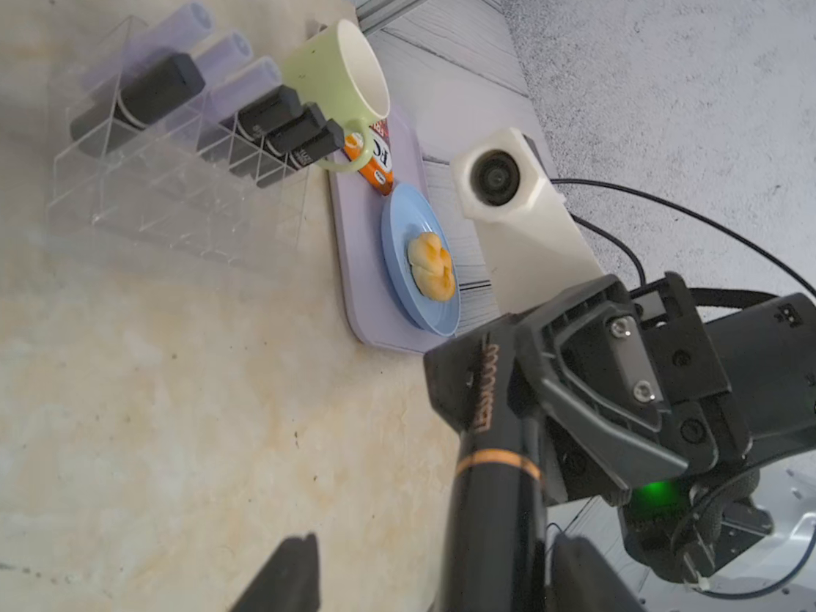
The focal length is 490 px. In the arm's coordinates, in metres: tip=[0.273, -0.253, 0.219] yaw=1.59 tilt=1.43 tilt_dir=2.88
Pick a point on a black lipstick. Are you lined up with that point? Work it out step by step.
Black lipstick: at (491, 511)
Spot straight below the gripper: (421, 549)
Error right in the picture ≈ 0.001 m
Error up in the picture ≈ 0.005 m
Picture right, in the arm's axes = (cos(yaw), sin(yaw)) = (cos(1.59), sin(1.59)) = (-0.019, 1.000)
Picture up, in the arm's axes = (-sin(yaw), cos(yaw)) = (-1.000, -0.019)
Move = error right × picture right + error up × picture up = 0.001 × (-0.019, 1.000) + 0.005 × (-1.000, -0.019) = (-0.005, 0.001) m
New position = tip + move = (0.273, -0.253) + (-0.005, 0.001) = (0.268, -0.252) m
Distance to move = √((-0.005)² + 0.001²) = 0.005 m
Lined up (within 0.02 m)? 0.005 < 0.02, so yes
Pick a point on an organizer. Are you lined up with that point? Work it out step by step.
Organizer: at (157, 200)
Spot straight below the gripper: (421, 549)
Error right in the picture ≈ 0.001 m
Error up in the picture ≈ 0.219 m
Picture right, in the arm's axes = (cos(yaw), sin(yaw)) = (cos(1.59), sin(1.59)) = (-0.019, 1.000)
Picture up, in the arm's axes = (-sin(yaw), cos(yaw)) = (-1.000, -0.019)
Move = error right × picture right + error up × picture up = 0.001 × (-0.019, 1.000) + 0.219 × (-1.000, -0.019) = (-0.219, -0.003) m
New position = tip + move = (0.273, -0.253) + (-0.219, -0.003) = (0.054, -0.256) m
Distance to move = √((-0.219)² + (-0.003)²) = 0.219 m
Lined up (within 0.02 m)? 0.219 ≥ 0.02, so no
